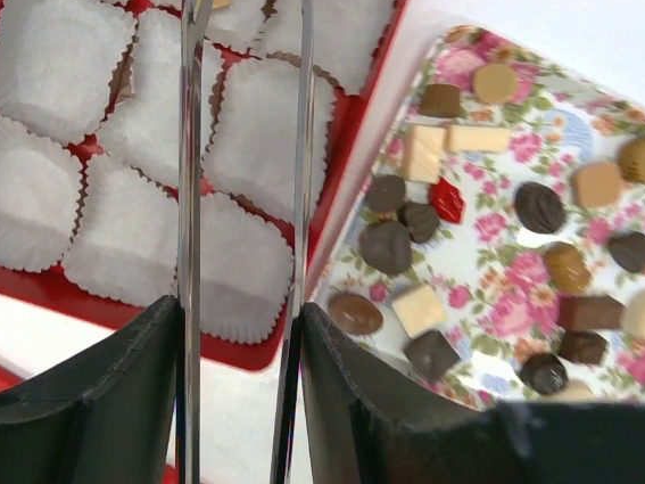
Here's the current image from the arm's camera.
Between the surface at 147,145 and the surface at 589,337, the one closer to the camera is the surface at 147,145.
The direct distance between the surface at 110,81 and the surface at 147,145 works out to 4 centimeters.
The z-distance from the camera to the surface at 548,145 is 33 centimeters.
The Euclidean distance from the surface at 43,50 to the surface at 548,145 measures 31 centimeters.
